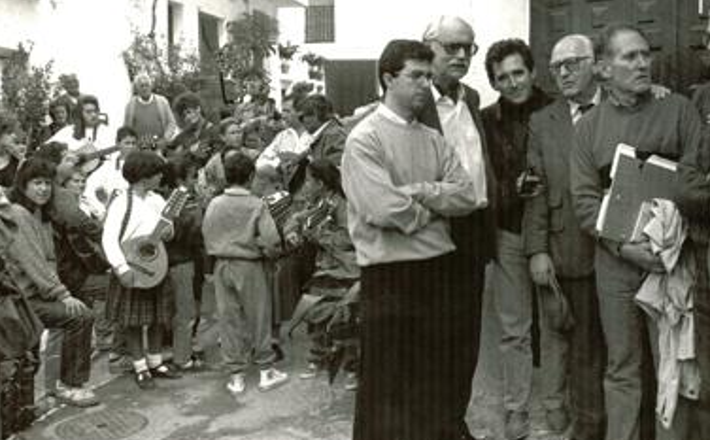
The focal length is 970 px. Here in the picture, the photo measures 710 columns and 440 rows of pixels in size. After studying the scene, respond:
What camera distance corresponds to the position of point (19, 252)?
4.26 meters

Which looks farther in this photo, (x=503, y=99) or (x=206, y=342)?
(x=206, y=342)

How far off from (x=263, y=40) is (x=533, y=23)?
1366 centimetres

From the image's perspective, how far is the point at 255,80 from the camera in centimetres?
1671

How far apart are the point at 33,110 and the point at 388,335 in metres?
8.32

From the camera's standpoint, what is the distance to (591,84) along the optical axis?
4584mm

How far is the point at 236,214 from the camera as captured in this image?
6159 millimetres

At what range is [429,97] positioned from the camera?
4.23 metres

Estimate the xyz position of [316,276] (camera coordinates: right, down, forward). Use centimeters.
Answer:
(-23, 34, 584)

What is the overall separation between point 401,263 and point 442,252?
19 centimetres

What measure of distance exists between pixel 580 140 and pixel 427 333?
3.58 feet

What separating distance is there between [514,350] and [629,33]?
1697mm

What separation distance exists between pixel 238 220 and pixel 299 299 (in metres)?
1.08

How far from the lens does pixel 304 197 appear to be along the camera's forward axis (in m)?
6.81

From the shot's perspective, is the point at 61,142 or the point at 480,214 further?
the point at 61,142

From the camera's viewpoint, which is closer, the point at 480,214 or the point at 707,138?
the point at 707,138

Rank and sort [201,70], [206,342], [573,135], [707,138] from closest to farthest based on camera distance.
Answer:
[707,138], [573,135], [206,342], [201,70]

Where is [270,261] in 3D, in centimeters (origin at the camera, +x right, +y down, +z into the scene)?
(-53, 27, 627)

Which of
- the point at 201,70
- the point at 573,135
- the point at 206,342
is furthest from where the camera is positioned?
the point at 201,70

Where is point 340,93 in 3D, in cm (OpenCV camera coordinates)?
(-21, -194, 1503)

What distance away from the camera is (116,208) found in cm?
619

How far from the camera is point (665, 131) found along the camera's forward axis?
4071 mm

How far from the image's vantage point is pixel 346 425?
17.4 ft
